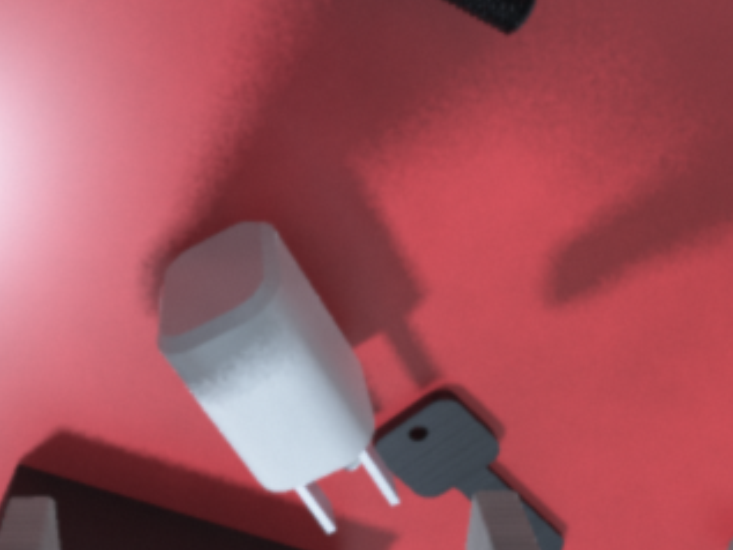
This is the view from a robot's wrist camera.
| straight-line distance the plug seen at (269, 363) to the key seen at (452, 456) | 2.5 inches |
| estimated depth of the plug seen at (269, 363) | 5.3 inches |
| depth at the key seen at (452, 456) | 7.3 inches |
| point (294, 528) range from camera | 7.7 inches |
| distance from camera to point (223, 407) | 5.5 inches |
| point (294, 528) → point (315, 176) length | 3.3 inches |
